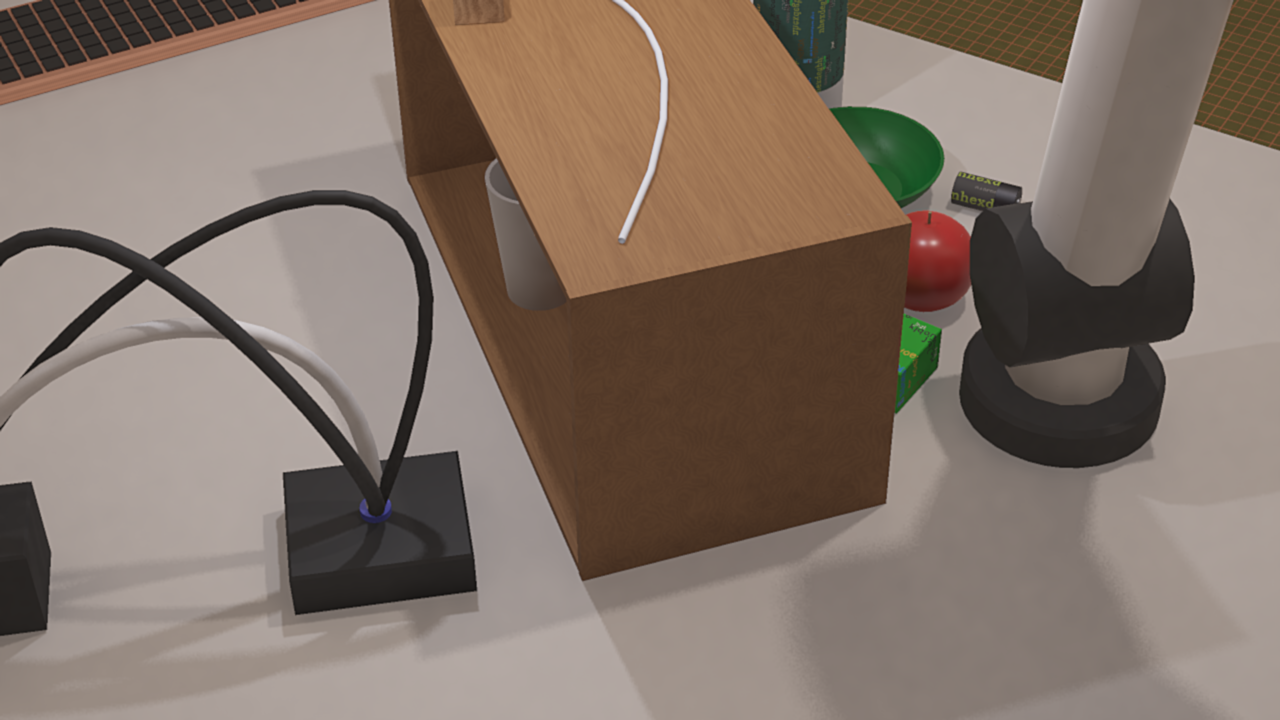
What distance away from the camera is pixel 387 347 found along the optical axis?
60.66 inches

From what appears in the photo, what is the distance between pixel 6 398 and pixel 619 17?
1.567 ft

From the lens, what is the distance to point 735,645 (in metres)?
1.32

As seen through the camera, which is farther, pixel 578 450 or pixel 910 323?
pixel 910 323

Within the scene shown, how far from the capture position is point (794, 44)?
1.68 m

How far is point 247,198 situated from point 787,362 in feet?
1.86

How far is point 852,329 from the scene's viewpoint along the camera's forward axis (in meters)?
1.30

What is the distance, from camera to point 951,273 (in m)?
1.52

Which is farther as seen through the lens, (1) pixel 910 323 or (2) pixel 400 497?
(1) pixel 910 323

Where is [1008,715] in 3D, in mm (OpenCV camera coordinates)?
(222, 214, 1278)

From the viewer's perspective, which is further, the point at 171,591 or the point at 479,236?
the point at 479,236

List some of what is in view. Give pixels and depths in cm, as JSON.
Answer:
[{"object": "battery", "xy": [983, 192], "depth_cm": 163.8}]

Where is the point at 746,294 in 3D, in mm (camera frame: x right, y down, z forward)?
(63, -39, 1253)

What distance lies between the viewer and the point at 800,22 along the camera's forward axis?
1666 mm

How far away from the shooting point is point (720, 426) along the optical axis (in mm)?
1316

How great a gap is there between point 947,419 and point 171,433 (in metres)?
0.54

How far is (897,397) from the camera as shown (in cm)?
147.0

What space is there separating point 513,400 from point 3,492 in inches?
13.80
